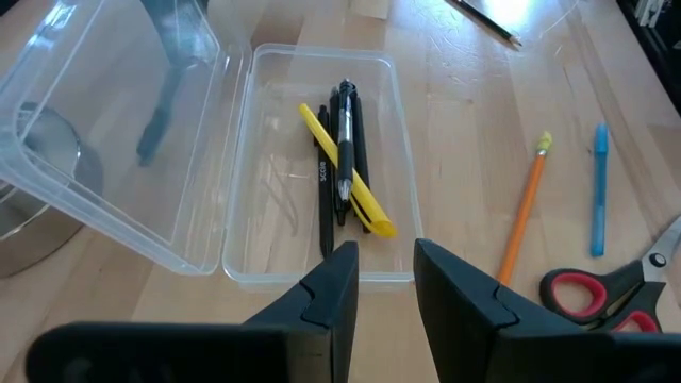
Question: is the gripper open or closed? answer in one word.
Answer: open

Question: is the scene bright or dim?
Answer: it's bright, with light reflecting off the table near the top.

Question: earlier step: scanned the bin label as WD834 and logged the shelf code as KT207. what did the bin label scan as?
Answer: the bin label scanned as WD834.

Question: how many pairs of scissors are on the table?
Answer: there is one pair of scissors.

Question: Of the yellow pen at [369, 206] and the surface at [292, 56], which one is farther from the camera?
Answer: The surface at [292, 56]

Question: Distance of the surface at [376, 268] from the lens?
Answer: 9 in

